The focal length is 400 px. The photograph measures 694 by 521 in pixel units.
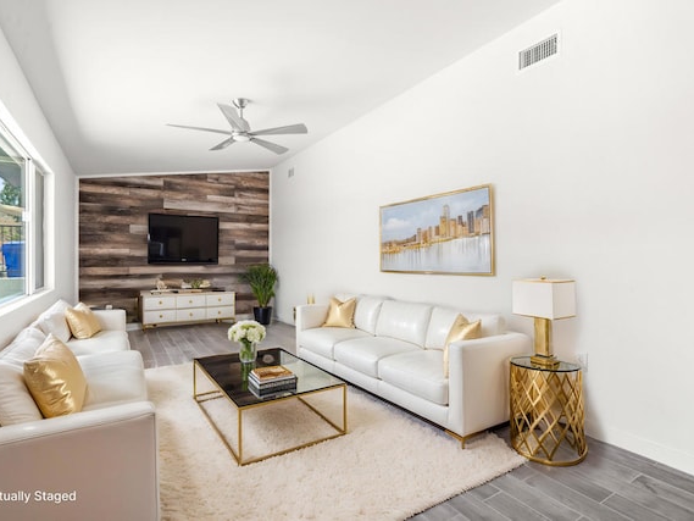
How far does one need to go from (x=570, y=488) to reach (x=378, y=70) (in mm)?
3601

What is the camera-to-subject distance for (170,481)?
7.14ft

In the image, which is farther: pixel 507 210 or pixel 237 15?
pixel 507 210

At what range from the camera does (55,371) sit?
6.46ft

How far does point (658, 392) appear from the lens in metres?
2.37

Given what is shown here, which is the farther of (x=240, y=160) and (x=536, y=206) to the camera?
(x=240, y=160)

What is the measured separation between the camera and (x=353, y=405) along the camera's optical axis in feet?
10.7

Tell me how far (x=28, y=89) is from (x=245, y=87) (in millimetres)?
1791

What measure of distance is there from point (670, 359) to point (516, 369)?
2.83 feet

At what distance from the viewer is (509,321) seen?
3.22 meters

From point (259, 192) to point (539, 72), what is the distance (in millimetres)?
5896

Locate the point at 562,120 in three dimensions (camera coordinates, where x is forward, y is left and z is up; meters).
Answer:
(2.85, -1.57, 1.02)

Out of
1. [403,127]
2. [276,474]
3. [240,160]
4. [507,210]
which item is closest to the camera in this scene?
[276,474]

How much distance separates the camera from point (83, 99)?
3.83 meters

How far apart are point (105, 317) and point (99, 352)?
1135 mm

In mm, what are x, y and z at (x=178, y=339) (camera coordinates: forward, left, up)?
(5908, 2482, -1170)

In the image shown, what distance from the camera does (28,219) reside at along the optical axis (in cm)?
405

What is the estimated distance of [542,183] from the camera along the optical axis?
2995 mm

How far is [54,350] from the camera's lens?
219cm

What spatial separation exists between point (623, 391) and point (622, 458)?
40 cm

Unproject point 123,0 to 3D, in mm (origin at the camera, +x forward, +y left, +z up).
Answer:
(2478, 1377, 1606)

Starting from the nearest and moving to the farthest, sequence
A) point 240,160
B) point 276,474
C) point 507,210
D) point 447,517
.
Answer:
point 447,517
point 276,474
point 507,210
point 240,160

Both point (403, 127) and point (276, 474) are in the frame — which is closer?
point (276, 474)
